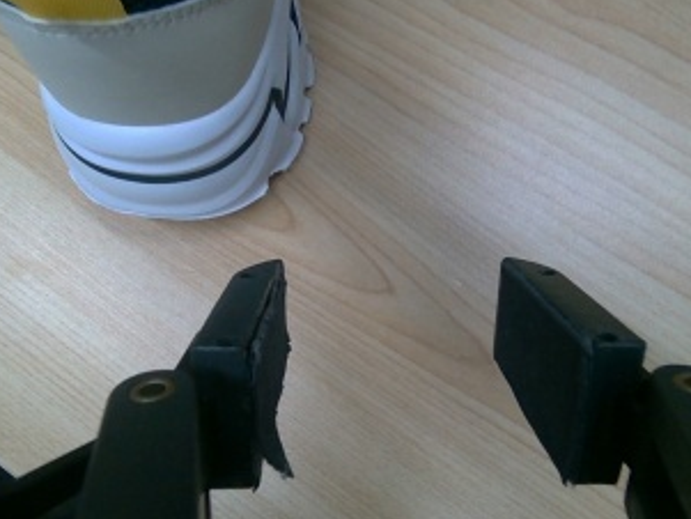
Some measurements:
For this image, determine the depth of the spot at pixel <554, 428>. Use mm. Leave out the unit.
80
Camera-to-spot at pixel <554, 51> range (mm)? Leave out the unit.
177
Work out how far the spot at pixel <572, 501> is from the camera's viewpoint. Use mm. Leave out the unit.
157
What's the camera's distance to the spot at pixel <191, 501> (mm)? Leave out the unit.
51
